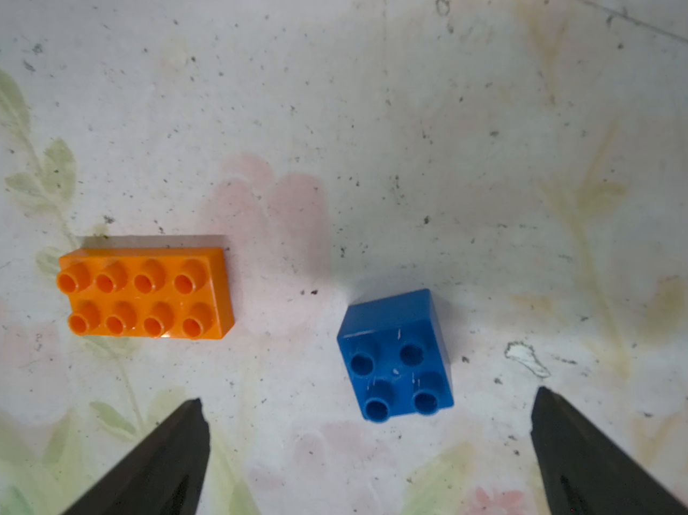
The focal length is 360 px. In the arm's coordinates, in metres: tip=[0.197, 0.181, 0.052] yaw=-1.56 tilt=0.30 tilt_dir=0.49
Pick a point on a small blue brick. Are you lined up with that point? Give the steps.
Small blue brick: at (389, 336)
Going straight down, the gripper lands at: (378, 371)
Error right in the image ≈ 0.003 m
Error up in the image ≈ 0.011 m
Image right, in the arm's axes = (cos(yaw), sin(yaw)) = (cos(-1.56), sin(-1.56)) = (0.011, -1.000)
Image up, in the arm's axes = (-sin(yaw), cos(yaw)) = (1.000, 0.011)
Move = error right * image right + error up * image up = 0.003 * (0.011, -1.000) + 0.011 * (1.000, 0.011) = (0.011, -0.003) m
Goal = tip + move = (0.197, 0.181) + (0.011, -0.003) = (0.208, 0.178) m
Length of the move = sqrt(0.011^2 + (-0.003)^2) = 0.011 m
Lined up (within 0.02 m)? 0.011 < 0.02, so yes
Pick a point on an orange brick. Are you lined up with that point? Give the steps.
Orange brick: at (138, 291)
Going straight down, the gripper lands at: (378, 371)
Error right in the image ≈ -0.089 m
Error up in the image ≈ 0.016 m
Image right, in the arm's axes = (cos(yaw), sin(yaw)) = (cos(-1.56), sin(-1.56)) = (0.011, -1.000)
Image up, in the arm's axes = (-sin(yaw), cos(yaw)) = (1.000, 0.011)
Move = error right * image right + error up * image up = -0.089 * (0.011, -1.000) + 0.016 * (1.000, 0.011) = (0.015, 0.089) m
Goal = tip + move = (0.197, 0.181) + (0.015, 0.089) = (0.212, 0.270) m
Length of the move = sqrt(0.015^2 + 0.089^2) = 0.090 m
Lined up (within 0.02 m)? 0.090 >= 0.02, so no
